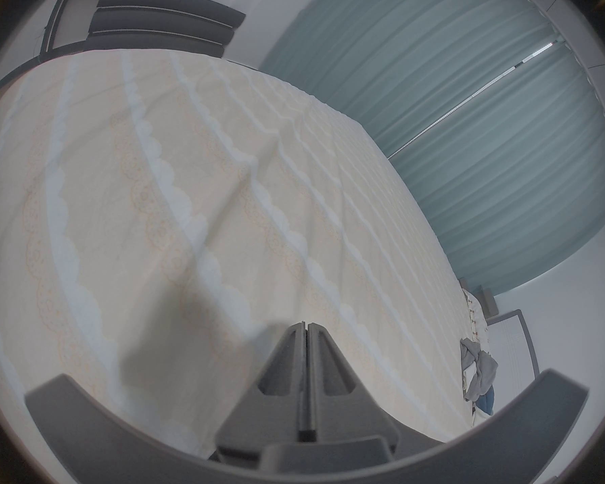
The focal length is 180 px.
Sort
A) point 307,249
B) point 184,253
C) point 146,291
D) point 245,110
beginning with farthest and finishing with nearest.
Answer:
point 245,110 > point 307,249 > point 184,253 > point 146,291

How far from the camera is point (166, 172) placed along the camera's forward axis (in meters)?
0.10

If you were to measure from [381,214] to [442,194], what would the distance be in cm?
122.6

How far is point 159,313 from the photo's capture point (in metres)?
0.07

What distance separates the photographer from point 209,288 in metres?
0.09

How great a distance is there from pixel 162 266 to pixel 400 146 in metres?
1.51

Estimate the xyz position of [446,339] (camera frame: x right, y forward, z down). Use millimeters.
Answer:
(379, 344, 261)

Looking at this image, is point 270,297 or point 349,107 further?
point 349,107

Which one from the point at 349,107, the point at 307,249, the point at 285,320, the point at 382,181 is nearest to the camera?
the point at 285,320

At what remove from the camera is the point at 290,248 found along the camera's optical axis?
0.15 metres

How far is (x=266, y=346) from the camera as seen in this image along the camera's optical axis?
0.10 m

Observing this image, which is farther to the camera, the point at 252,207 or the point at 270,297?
the point at 252,207

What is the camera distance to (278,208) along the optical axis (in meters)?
0.16

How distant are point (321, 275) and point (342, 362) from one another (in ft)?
0.32

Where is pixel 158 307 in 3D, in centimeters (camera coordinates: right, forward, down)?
(-7.4, 7.2, 3.4)

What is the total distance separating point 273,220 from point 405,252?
326 mm

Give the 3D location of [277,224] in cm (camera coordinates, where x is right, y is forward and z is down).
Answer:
(-2.2, 15.0, -1.5)

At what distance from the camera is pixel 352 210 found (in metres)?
0.26

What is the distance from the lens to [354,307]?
171 mm

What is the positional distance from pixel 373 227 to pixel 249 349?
0.26 metres

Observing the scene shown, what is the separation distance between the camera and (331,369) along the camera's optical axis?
0.196 feet

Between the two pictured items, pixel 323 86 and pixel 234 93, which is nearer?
pixel 234 93

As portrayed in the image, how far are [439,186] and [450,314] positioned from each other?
1061mm
